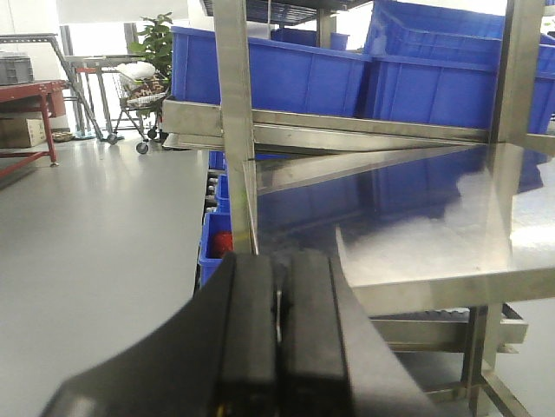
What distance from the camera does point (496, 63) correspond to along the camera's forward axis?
97.8 centimetres

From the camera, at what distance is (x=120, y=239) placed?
2200mm

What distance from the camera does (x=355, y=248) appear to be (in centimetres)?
46.3

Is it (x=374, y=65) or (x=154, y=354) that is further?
(x=374, y=65)

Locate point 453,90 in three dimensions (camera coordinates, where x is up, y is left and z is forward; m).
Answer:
(0.224, -0.423, 0.982)

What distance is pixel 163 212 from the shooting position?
2533 mm

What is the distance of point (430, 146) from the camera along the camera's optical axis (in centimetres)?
96.0

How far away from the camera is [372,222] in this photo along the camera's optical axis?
53.4 cm

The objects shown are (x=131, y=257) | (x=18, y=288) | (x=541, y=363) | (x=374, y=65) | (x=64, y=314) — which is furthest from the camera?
(x=131, y=257)

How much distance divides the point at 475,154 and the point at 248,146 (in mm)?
467

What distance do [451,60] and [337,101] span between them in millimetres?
262

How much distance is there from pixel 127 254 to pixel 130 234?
240 millimetres

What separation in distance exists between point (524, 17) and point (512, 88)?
146 millimetres

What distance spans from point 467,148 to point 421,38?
260 mm

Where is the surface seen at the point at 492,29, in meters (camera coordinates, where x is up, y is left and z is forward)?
(0.412, -0.578, 1.111)

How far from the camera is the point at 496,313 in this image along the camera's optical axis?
1065 millimetres

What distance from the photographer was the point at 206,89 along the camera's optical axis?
0.949 metres

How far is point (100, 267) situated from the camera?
1.918 meters

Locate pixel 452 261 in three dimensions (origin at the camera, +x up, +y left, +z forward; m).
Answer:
(-0.073, -0.185, 0.431)

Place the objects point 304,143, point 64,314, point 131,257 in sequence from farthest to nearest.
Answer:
point 131,257 → point 64,314 → point 304,143

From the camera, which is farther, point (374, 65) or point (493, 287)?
point (374, 65)

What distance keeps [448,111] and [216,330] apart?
103.5 centimetres
